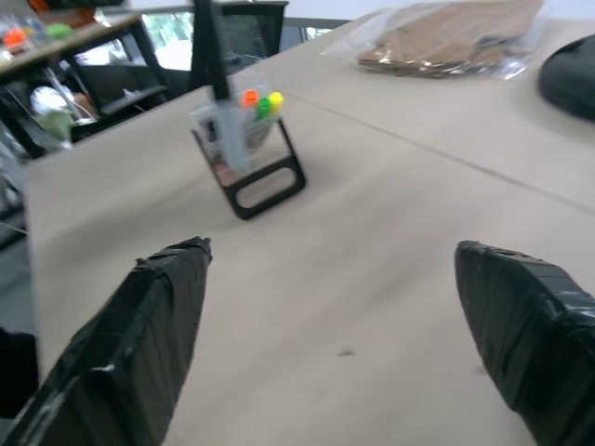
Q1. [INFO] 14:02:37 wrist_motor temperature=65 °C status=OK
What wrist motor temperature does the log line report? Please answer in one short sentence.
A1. The log line reports a wrist motor temperature of 65 °C.

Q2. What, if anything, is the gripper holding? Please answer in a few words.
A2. Nothing; it is empty.

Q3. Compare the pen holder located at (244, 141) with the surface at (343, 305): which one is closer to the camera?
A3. surface at (343, 305)

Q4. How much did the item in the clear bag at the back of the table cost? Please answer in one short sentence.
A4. The photo does not show the price of that item, so I cannot tell.

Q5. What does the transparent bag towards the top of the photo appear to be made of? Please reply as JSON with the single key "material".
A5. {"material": "plastic"}

